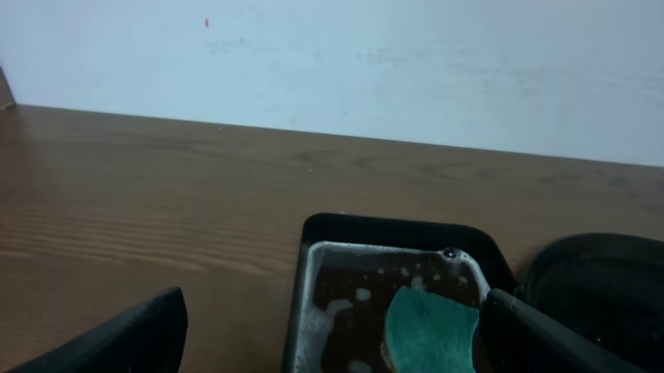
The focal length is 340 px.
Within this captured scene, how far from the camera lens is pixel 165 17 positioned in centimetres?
51.1

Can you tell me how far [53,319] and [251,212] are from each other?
0.195 metres

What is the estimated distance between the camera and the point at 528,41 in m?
0.531

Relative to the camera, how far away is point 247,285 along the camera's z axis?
0.991ft

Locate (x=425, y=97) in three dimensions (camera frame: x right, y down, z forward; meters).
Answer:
(0.156, -0.153, 0.576)

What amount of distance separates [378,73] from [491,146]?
0.841 feet

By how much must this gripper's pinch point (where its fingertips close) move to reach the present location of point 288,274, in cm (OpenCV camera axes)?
(-4.2, 4.8, 22.2)

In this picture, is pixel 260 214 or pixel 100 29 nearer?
pixel 260 214

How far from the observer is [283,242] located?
0.354 metres

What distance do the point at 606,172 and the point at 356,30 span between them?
509 mm

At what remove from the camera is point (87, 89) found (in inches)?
22.45

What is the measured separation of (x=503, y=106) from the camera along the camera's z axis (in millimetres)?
585

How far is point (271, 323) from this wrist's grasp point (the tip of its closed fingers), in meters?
0.198

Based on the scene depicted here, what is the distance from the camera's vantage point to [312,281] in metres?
0.300

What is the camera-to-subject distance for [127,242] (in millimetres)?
332

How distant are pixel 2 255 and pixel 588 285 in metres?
0.562

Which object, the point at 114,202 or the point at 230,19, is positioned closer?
the point at 114,202

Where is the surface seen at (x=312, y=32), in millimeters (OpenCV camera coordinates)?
(-34, -241, 522)

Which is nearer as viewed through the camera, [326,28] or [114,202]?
[114,202]

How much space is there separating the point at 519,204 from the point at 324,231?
0.301 metres

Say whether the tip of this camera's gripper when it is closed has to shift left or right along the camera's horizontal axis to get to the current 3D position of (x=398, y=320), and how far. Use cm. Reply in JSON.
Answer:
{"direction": "right", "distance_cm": 4.9}

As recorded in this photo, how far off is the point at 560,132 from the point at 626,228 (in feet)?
0.752

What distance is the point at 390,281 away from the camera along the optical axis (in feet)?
1.014

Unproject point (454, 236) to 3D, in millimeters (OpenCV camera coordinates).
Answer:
(119, 49, 333)

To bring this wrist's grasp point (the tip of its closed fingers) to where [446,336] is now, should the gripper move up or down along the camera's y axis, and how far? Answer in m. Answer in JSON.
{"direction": "down", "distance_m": 0.073}
